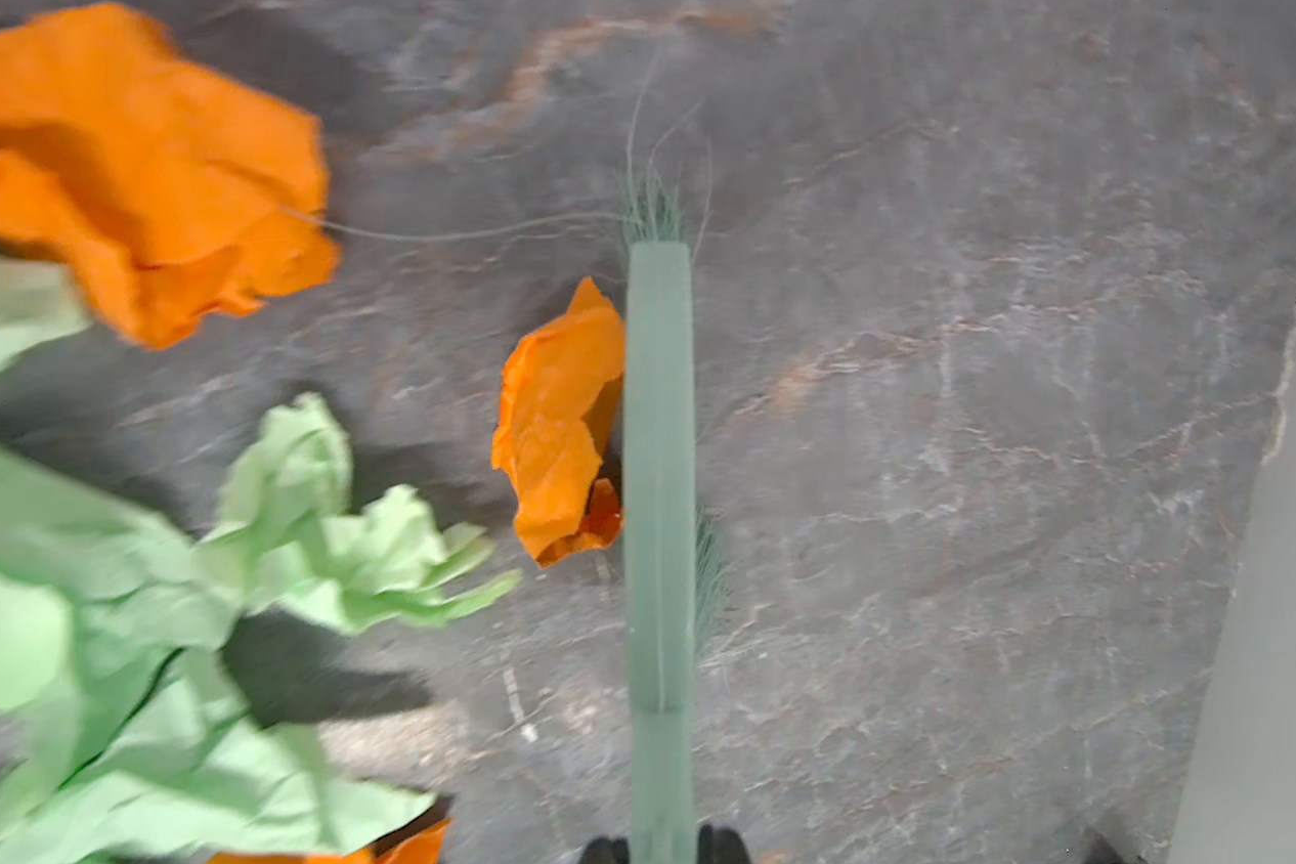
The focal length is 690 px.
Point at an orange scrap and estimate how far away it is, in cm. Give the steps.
Position in the image: (49, 136)
Opposite edges: (27, 253), (153, 20)
Apparent span = sqrt((153 - 27)^2 + (253 - 20)^2) = 265 px
Real span: about 5.3 cm
Depth = focal length * real span / apparent span = 690 * 5.3 / 265 = 13.8 cm
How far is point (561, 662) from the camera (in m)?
0.215
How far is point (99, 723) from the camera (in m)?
0.162
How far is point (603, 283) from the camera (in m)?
0.196
